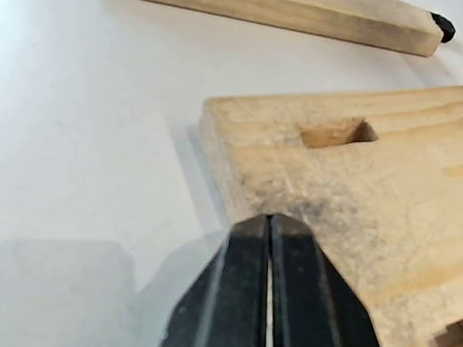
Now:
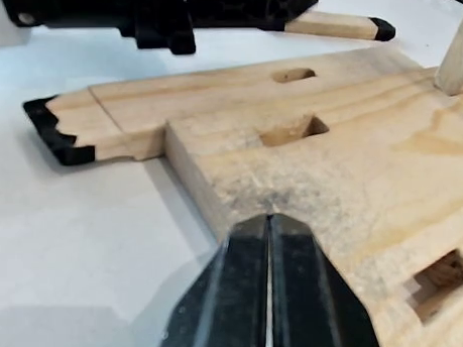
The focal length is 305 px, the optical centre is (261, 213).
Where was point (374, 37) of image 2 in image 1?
[440, 39]
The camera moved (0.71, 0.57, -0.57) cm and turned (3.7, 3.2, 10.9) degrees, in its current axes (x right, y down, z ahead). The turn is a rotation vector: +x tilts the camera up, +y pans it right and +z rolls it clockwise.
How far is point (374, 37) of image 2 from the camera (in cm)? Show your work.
In image 1: (440, 39)
Lens distortion: small
Without the rotation = (440, 39) rotated by (-3.7, -3.2, -10.9) degrees = (380, 42)
Disparity in x = 380 - 374 = 6 px, too small to triangulate
Depth by eye: about 28.8 cm
